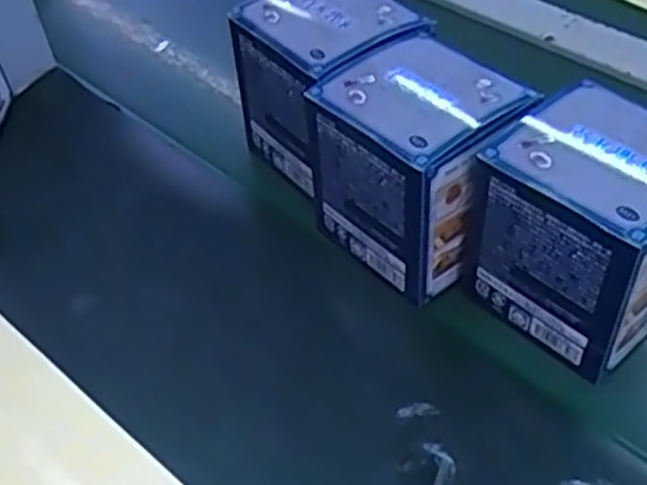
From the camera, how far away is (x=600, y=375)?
0.364 m

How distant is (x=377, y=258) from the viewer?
404 millimetres

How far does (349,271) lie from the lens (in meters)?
0.423

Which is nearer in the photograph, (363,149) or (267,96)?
(363,149)

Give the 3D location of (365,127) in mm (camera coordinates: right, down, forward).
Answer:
(19, -52, 364)

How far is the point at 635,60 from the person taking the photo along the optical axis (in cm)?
55.0

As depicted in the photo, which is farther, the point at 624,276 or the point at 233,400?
the point at 233,400

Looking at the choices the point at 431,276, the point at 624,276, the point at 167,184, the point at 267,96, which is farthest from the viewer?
the point at 167,184

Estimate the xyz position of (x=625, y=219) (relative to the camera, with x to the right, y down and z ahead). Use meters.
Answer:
(0.118, -0.009, 0.309)

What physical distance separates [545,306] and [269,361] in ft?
0.460

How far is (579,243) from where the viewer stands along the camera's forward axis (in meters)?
0.322

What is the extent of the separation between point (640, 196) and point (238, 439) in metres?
0.208

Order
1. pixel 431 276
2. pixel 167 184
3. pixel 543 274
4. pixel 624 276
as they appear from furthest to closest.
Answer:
pixel 167 184
pixel 431 276
pixel 543 274
pixel 624 276

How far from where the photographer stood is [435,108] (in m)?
0.355

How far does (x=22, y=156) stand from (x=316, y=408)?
26.1cm

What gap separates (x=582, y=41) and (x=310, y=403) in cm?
34.5

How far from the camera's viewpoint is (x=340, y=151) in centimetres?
38.1

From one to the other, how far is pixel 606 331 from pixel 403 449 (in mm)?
101

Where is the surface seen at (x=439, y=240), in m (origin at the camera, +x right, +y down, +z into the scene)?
(0.055, -0.001, 0.375)

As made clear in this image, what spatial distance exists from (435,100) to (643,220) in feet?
0.349

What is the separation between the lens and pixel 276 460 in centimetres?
36.0

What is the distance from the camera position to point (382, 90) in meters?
0.376
